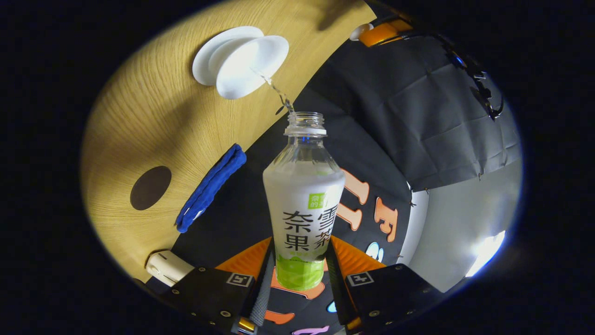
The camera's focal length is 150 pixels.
Operator: Calculate the distance from the surface at (306, 252) to the surface at (346, 69). In millimetres, please. Number only.
Robot: 913
Operator: So which is further, the surface at (395, 165) or the surface at (306, 252)?
Robot: surface at (395, 165)
Operator: Using depth, how far is the surface at (331, 206) from the surface at (306, 257) (millimetres)? Number only.
Robot: 58
